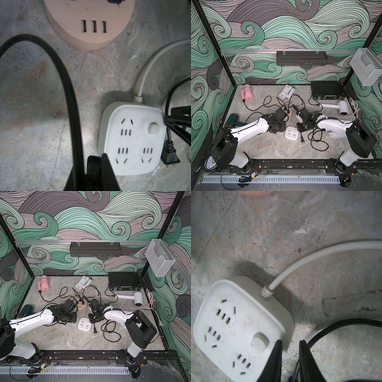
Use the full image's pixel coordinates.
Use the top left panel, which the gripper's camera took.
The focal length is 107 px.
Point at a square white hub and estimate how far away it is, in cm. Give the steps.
Position in the image: (132, 140)
Edges: (126, 175), (136, 103)
Apparent span = √((136 − 126)² + (175 − 103)²) = 73 px
True span ≈ 9.9 cm
Distance = focal length × true span ÷ apparent span = 107 × 9.9 ÷ 73 = 14.5 cm
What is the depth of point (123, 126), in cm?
14.7
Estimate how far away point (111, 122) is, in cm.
14.2
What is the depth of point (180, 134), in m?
0.143
